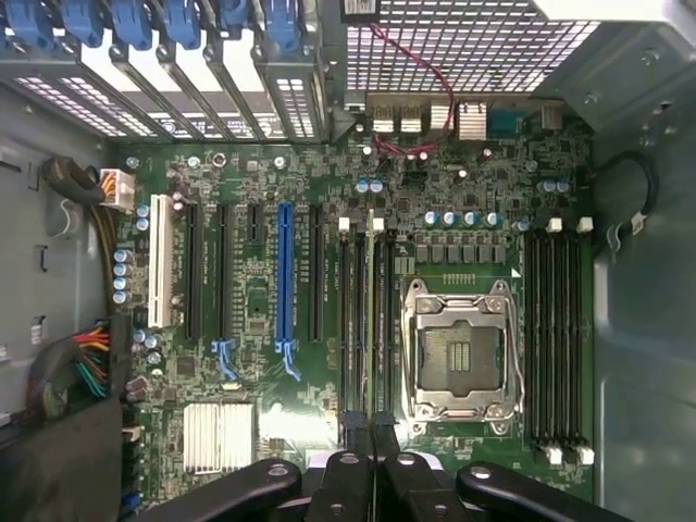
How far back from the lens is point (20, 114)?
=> roughly 8.3 in
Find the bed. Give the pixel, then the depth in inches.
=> This image doesn't seem to have a bed in it.
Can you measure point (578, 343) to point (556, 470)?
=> roughly 3.4 in
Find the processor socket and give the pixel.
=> (457, 352)
